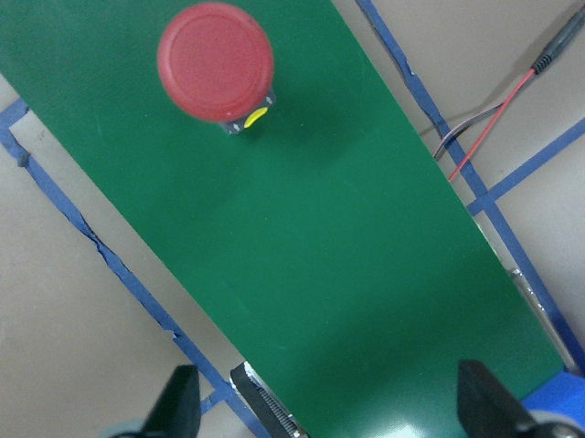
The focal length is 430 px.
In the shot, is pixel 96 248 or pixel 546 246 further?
pixel 546 246

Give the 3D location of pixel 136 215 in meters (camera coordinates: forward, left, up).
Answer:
(0.216, 0.080, 0.002)

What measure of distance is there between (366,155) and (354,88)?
0.115 feet

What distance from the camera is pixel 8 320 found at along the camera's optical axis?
0.292 meters

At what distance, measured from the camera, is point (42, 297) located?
291 millimetres

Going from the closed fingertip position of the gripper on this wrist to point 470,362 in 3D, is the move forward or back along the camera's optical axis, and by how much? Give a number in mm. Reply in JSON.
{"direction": "back", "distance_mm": 20}

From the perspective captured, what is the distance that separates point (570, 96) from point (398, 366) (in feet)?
0.755

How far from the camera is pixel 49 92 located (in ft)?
0.661

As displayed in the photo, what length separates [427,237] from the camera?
235 mm

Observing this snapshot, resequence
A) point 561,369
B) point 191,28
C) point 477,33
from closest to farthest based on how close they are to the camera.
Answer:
point 191,28, point 561,369, point 477,33

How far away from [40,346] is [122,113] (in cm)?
19.2

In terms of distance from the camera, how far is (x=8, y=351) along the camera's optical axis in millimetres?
295

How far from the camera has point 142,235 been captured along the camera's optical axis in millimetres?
217

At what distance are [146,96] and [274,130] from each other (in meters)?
0.064

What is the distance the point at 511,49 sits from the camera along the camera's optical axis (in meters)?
0.294

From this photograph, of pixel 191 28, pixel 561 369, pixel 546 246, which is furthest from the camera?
pixel 546 246

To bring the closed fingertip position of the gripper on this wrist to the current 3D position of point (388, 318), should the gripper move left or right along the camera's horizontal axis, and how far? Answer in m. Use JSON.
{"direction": "right", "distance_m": 0.042}

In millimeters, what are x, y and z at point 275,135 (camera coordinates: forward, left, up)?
(217, 10, 43)

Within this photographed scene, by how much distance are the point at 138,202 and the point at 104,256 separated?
3.85 inches

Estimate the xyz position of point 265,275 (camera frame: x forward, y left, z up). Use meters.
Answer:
(0.229, 0.016, -0.030)

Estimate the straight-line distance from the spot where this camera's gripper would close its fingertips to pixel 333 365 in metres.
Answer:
0.087

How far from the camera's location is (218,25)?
146mm

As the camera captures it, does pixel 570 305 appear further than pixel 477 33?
Yes

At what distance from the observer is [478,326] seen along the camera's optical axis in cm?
24.8

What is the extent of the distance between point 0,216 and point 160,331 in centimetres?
13.1

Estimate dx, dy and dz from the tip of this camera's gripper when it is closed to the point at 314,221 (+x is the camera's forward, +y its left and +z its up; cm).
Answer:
(6.7, 0.1, 5.6)

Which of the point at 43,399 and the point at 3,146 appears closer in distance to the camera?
the point at 3,146
